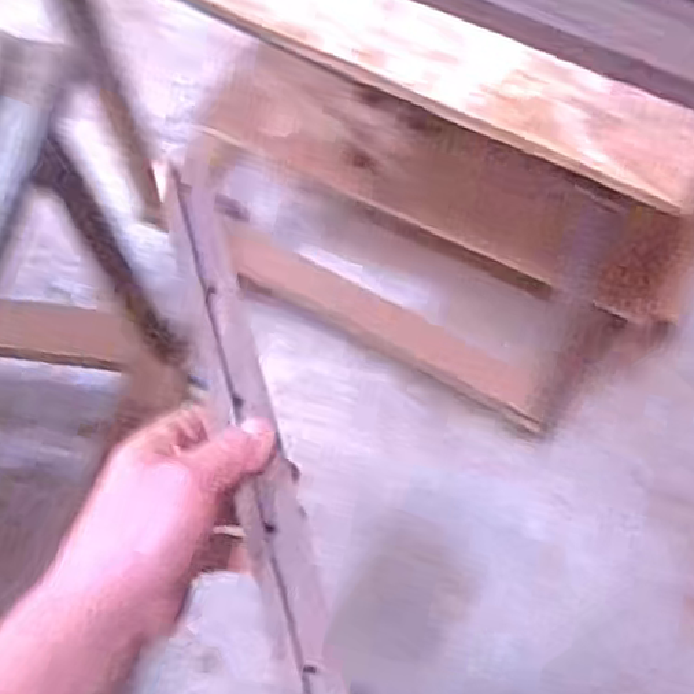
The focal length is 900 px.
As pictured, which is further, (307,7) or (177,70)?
(177,70)

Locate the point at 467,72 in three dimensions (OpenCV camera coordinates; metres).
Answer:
(0.107, -0.235, 0.787)

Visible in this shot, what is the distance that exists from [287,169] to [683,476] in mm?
802

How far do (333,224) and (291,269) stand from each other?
0.343 ft

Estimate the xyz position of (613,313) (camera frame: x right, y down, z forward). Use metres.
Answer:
(0.396, -0.047, 1.295)

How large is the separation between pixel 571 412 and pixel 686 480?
0.212m

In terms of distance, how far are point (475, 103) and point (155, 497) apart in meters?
0.480

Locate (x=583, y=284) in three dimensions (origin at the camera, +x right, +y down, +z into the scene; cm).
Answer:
(35.4, -9.0, 131.2)

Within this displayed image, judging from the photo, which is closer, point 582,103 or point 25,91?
point 582,103

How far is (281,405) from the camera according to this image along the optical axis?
1.392 m

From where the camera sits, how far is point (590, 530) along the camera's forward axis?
4.297 ft

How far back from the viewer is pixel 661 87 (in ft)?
2.660

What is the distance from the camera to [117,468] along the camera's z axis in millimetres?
433

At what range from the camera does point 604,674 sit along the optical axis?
4.068 feet

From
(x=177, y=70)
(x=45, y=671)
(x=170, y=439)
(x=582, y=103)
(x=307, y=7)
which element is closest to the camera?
(x=45, y=671)

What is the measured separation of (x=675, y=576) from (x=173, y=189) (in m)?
0.989

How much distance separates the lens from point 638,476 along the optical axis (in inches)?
52.67

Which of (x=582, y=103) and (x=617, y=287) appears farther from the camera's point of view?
(x=617, y=287)

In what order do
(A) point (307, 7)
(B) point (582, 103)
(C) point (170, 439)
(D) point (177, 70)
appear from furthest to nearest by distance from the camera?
1. (D) point (177, 70)
2. (A) point (307, 7)
3. (B) point (582, 103)
4. (C) point (170, 439)

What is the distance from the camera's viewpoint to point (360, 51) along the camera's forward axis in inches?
32.52

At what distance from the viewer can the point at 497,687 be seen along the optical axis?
127.6cm

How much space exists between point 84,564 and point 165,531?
36 millimetres

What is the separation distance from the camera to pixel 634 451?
134.5 centimetres
